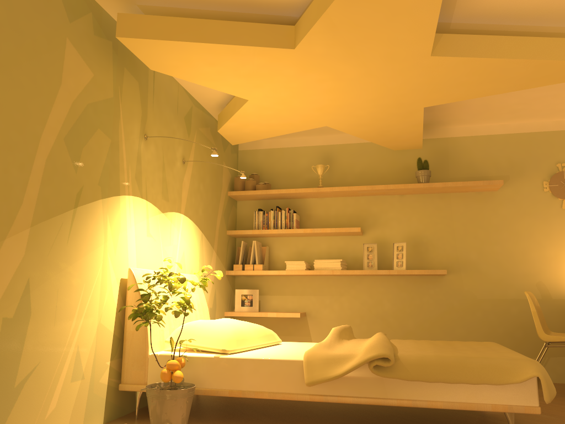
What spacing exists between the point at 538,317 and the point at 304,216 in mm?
2301

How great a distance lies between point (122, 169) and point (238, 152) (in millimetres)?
2376

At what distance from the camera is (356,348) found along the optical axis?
9.65 feet

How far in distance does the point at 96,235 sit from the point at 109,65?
1032mm

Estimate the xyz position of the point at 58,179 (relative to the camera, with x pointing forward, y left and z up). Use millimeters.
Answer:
(2476, 1132, 163)

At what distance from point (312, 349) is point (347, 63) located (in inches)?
68.2

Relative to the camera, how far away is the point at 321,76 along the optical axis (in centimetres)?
322

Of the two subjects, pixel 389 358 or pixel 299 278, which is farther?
pixel 299 278

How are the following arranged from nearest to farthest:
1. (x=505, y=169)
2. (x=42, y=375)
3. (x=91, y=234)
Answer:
(x=42, y=375)
(x=91, y=234)
(x=505, y=169)

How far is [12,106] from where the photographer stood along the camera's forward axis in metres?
2.19

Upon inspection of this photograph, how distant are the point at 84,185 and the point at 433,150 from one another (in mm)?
3426

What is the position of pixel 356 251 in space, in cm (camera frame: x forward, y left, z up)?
(488, -74, -39)

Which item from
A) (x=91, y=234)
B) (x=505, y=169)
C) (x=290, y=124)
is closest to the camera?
(x=91, y=234)

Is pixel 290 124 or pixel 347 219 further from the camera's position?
pixel 347 219

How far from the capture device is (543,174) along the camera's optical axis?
460 cm

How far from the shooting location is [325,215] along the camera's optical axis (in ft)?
16.4

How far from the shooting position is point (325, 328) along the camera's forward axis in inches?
190

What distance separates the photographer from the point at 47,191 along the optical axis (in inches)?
94.1

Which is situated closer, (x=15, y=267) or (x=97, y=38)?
(x=15, y=267)

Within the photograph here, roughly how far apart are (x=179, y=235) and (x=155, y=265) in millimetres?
445

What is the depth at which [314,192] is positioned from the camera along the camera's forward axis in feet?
15.8

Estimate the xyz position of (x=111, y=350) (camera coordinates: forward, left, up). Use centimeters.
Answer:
(288, 101, -82)

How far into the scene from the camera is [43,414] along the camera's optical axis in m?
2.32
